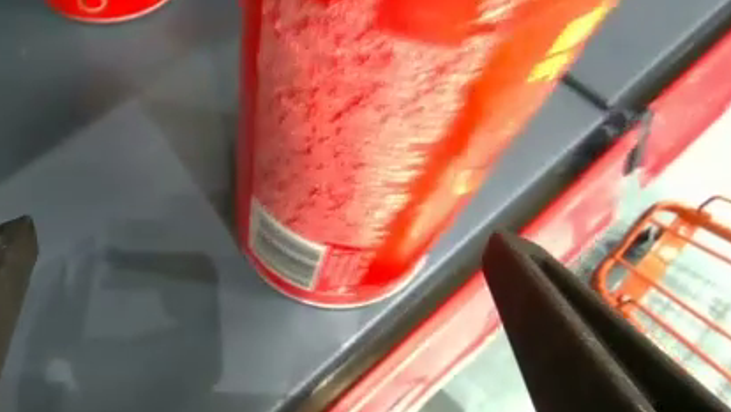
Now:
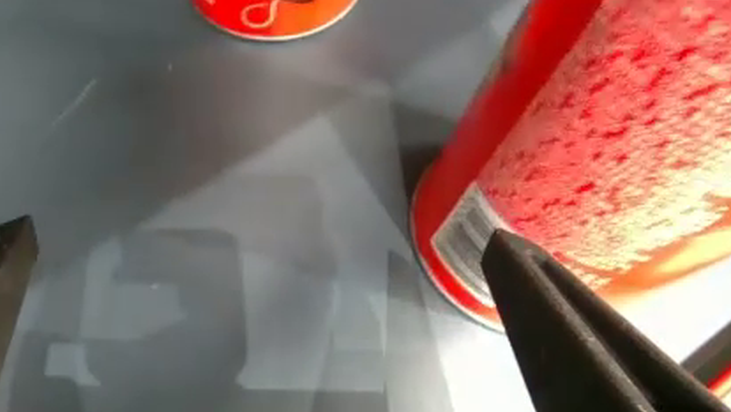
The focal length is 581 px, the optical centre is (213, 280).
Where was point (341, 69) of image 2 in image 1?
[170, 41]
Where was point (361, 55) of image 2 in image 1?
[187, 28]
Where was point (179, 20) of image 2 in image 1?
[28, 10]
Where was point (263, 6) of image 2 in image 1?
out of view
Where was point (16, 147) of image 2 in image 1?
out of view
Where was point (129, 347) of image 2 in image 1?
out of view
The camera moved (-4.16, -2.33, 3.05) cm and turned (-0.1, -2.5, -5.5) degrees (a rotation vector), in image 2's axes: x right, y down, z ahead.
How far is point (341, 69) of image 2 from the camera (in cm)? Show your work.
In image 1: (170, 41)
Lens distortion: small
Corrected for the turn = (170, 41) rotated by (0.1, 2.5, 5.5) degrees = (218, 38)
Shift in x = 218 − 341 = -123 px
Pixels from centre = 218 − 213 = 5 px
Depth = (focal length × move right − pixels from centre × move ahead) ÷ shift = (581 × (-4.16) − 5 × 3.05) ÷ (-123) = (-2416.96 − 15.25) ÷ (-123) = -2432.21 ÷ (-123) = 19.8 cm
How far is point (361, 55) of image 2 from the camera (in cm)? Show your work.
In image 1: (187, 28)
Lens distortion: small
Corrected for the turn = (187, 28) rotated by (0.1, 2.5, 5.5) degrees = (237, 27)
Shift in x = 237 − 361 = -124 px
Pixels from centre = 237 − 213 = 24 px
Depth = (focal length × move right − pixels from centre × move ahead) ÷ shift = (581 × (-4.16) − 24 × 3.05) ÷ (-124) = (-2416.96 − 73.2) ÷ (-124) = -2490.16 ÷ (-124) = 20.1 cm
